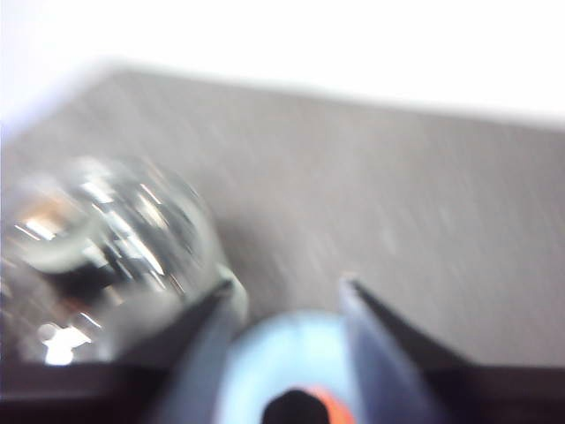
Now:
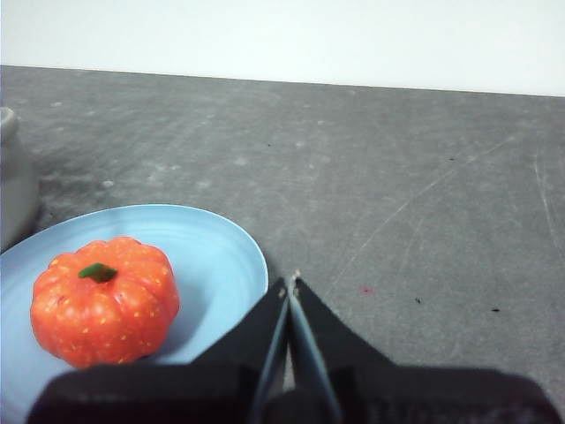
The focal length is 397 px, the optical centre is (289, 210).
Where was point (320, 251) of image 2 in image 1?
hidden
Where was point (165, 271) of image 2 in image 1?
out of view
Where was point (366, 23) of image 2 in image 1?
[537, 54]
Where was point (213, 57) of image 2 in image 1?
[357, 76]
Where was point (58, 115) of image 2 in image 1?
[224, 154]
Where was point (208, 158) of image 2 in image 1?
[359, 231]
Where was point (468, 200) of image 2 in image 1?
out of view
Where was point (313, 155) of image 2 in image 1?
[462, 236]
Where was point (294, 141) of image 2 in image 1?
[441, 212]
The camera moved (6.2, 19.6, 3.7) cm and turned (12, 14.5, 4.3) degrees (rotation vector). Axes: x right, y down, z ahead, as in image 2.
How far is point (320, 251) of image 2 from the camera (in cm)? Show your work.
In image 1: hidden, so can't triangulate
Depth by eye ≈ 33.4 cm
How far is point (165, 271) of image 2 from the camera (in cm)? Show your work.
In image 1: out of view, so can't triangulate
Depth by eye ≈ 23.7 cm
